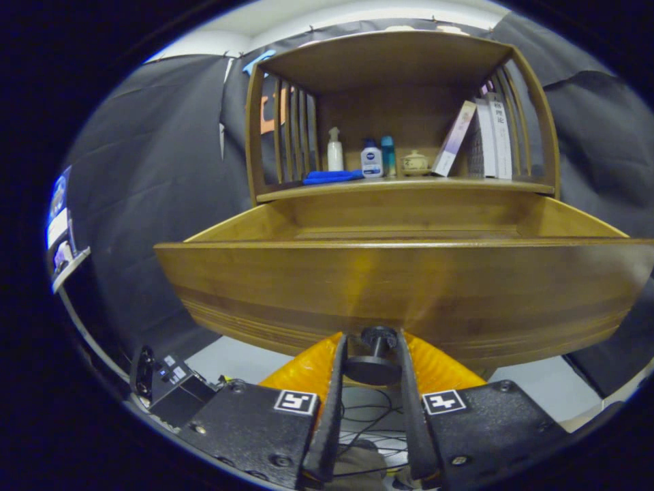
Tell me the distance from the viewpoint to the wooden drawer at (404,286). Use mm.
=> 129 millimetres
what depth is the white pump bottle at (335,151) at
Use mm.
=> 607 millimetres
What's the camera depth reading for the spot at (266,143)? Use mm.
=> 1024 millimetres
